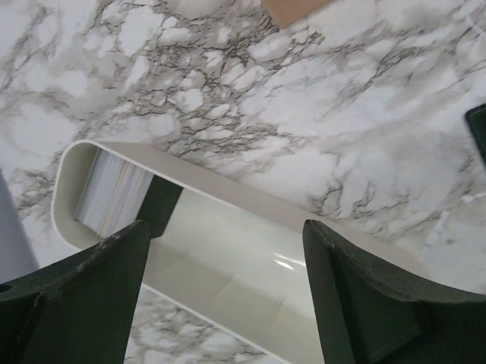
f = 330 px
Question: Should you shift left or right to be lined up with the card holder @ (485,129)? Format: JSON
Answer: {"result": "right"}

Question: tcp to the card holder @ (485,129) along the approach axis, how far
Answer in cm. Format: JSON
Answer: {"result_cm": 11.3}

